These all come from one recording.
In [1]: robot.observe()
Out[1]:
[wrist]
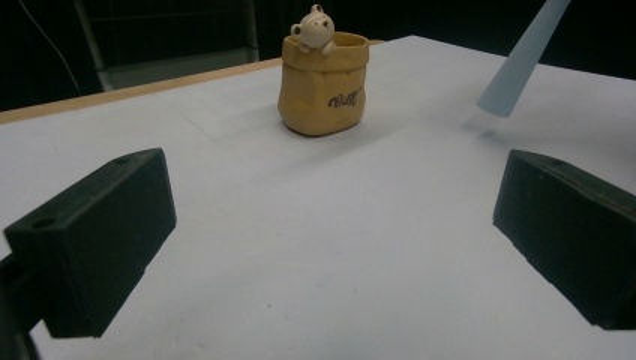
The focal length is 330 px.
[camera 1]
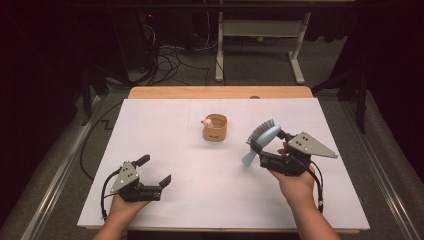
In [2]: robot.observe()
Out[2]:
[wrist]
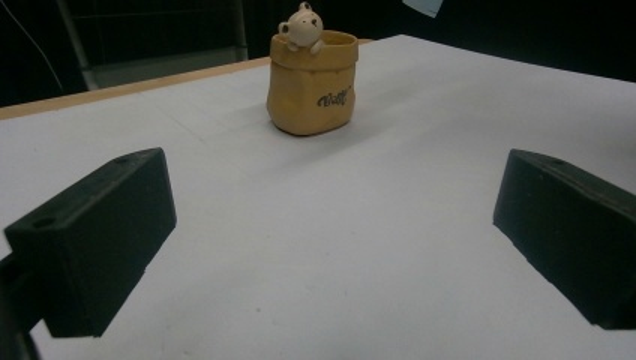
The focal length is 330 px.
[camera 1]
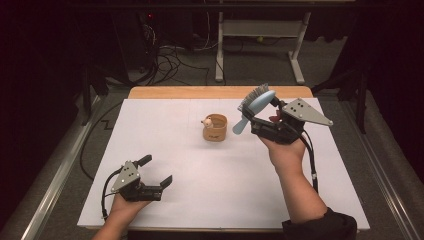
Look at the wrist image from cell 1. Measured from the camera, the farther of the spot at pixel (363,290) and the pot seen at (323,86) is the pot seen at (323,86).
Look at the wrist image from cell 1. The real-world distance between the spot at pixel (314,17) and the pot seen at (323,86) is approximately 5.3 cm.
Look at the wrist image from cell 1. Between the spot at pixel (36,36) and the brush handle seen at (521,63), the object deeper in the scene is the spot at pixel (36,36).
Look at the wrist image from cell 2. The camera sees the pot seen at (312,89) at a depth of 27.1 cm.
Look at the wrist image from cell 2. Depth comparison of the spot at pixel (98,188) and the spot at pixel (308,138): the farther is the spot at pixel (308,138).
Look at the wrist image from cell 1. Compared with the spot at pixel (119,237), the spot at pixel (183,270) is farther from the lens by 10.6 cm.
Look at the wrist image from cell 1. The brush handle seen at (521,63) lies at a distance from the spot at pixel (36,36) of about 162.6 cm.
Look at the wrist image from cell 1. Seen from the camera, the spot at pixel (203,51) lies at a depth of 165.7 cm.
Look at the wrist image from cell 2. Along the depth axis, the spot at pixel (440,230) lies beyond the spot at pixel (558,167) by 12.7 cm.
